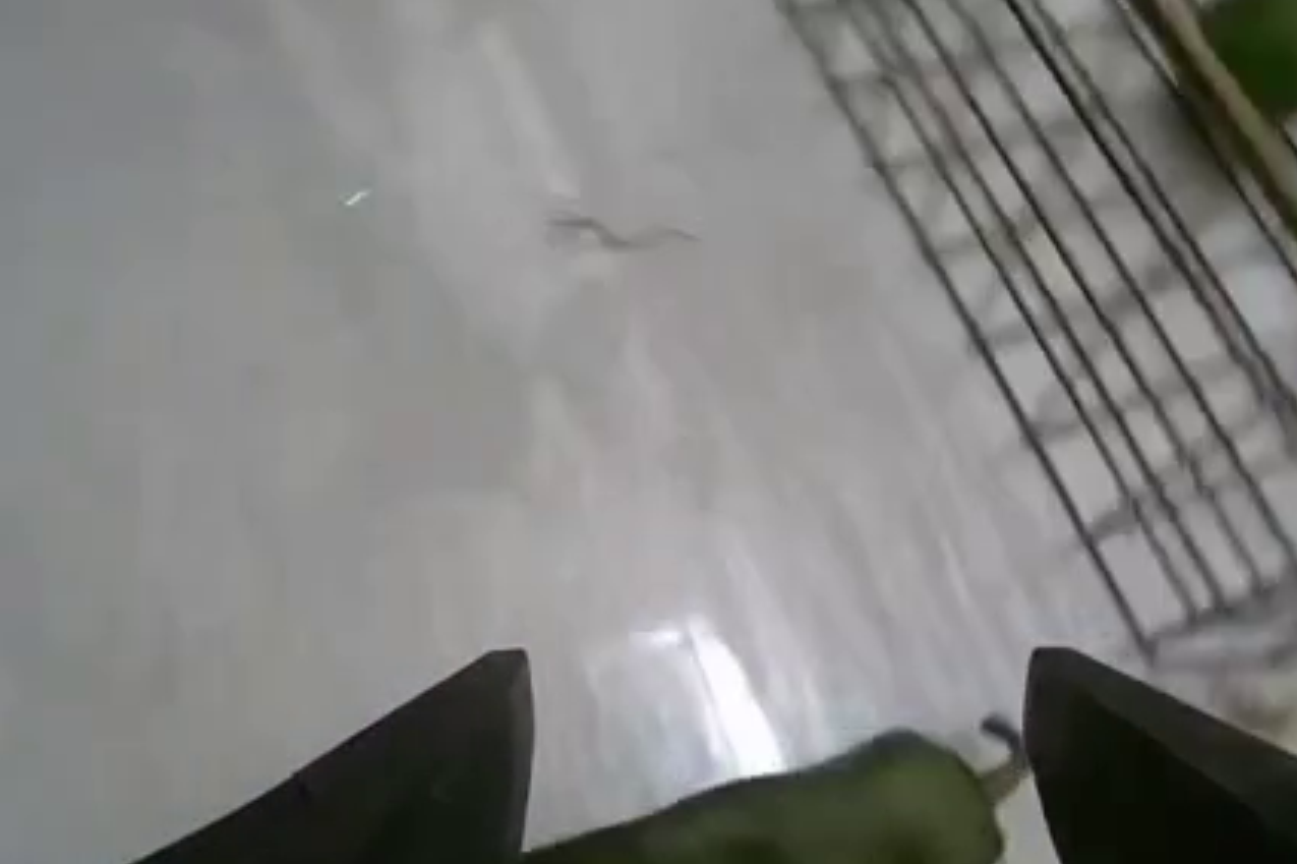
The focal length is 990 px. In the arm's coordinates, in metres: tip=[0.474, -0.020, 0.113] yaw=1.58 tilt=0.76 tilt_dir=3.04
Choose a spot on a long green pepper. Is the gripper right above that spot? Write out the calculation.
Long green pepper: pixel (755, 859)
Going straight down, the gripper lands at: (689, 799)
Offset right in the picture ≈ 0.012 m
Offset up in the picture ≈ -0.011 m
Picture right, in the arm's axes = (cos(yaw), sin(yaw)) = (cos(1.58), sin(1.58)) = (-0.009, 1.000)
Picture up, in the arm's axes = (-sin(yaw), cos(yaw)) = (-1.000, -0.009)
Move = offset right · picture right + offset up · picture up = 0.012 · (-0.009, 1.000) + (-0.011) · (-1.000, -0.009) = (0.011, 0.012) m
New position = tip + move = (0.474, -0.020) + (0.011, 0.012) = (0.485, -0.008) m
Length of the move = √(0.011² + 0.012²) = 0.016 m
Lined up (within 0.02 m)? 0.016 < 0.02, so yes
